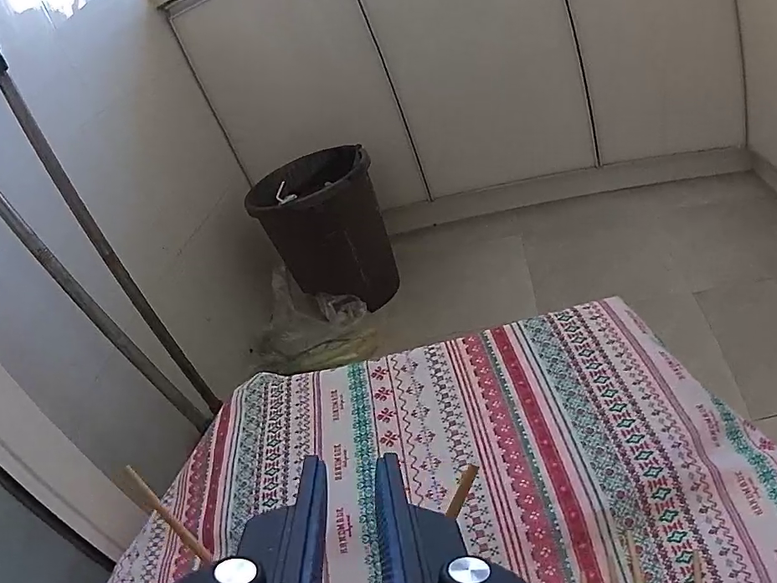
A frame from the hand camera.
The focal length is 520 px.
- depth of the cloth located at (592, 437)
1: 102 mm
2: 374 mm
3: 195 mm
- 2
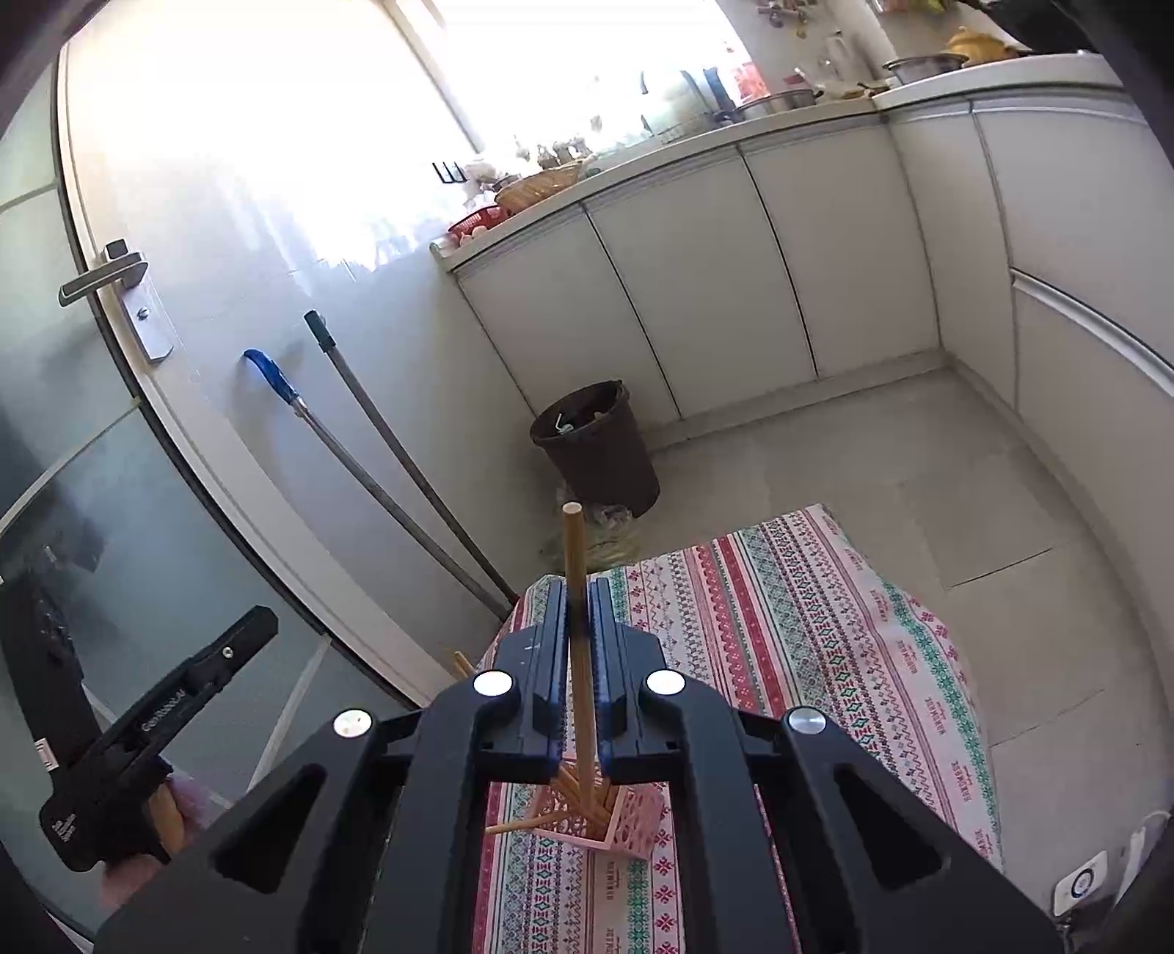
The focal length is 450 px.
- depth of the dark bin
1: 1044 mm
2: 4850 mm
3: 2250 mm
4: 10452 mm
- 1
